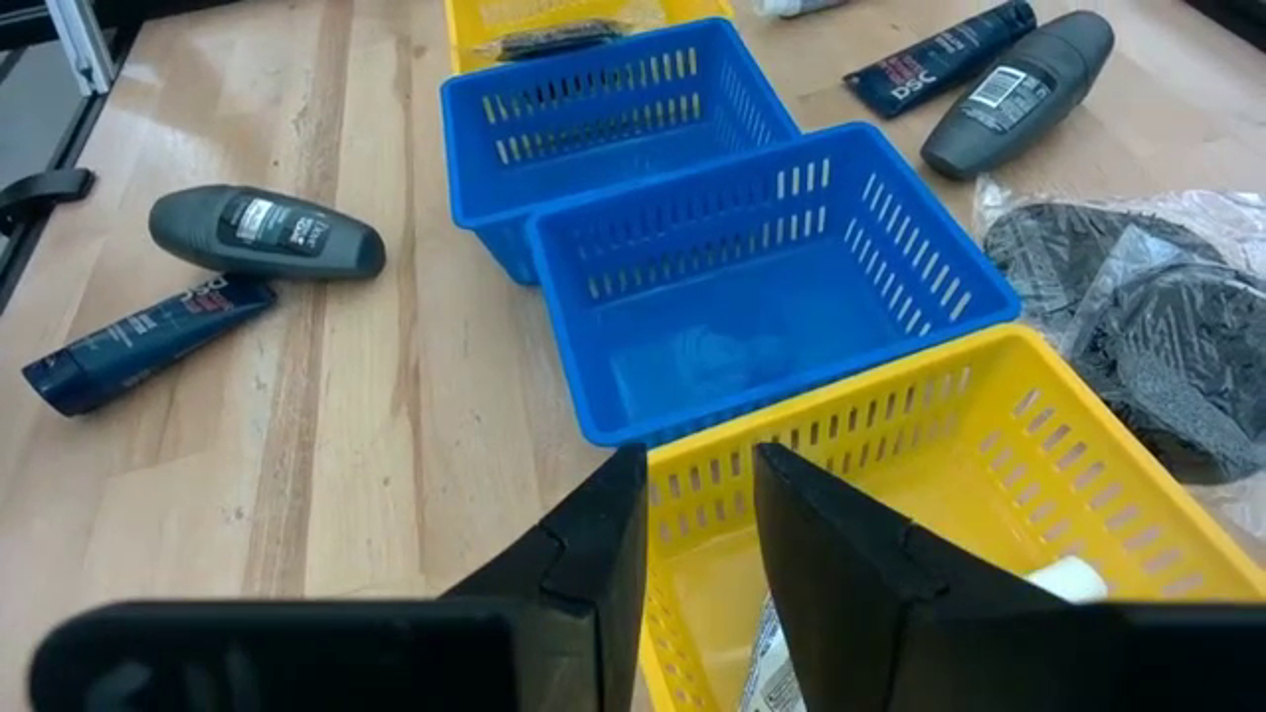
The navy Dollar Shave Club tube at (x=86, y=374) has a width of 1.1 inches.
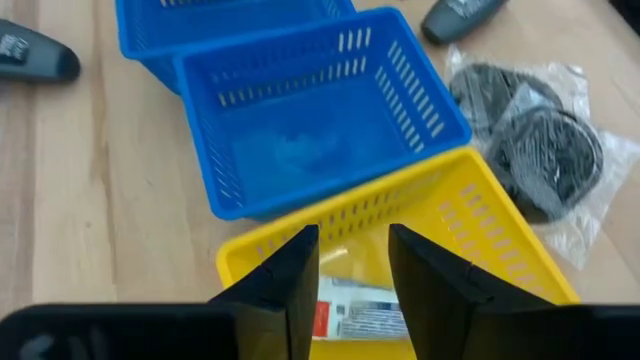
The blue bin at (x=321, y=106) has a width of 6.0 inches.
